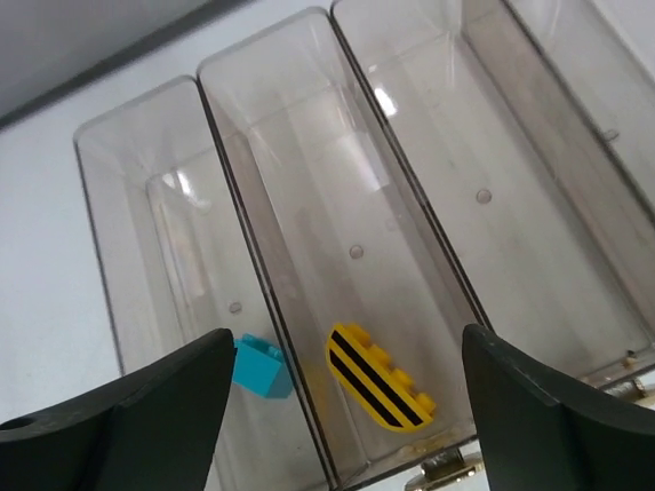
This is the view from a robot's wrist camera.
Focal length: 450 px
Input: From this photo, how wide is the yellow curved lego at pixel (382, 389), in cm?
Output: 2.1 cm
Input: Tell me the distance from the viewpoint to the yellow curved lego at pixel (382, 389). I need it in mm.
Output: 205 mm
